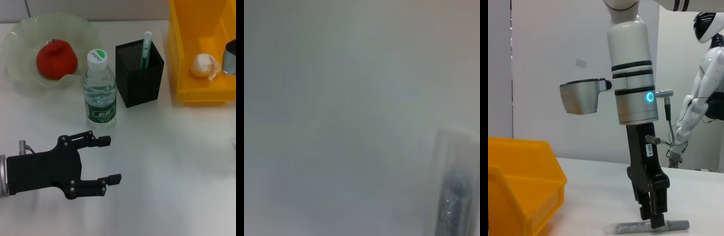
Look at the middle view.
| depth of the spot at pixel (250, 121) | 0.193 m |
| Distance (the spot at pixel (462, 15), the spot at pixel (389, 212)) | 0.101 m |
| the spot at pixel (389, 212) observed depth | 0.198 m |
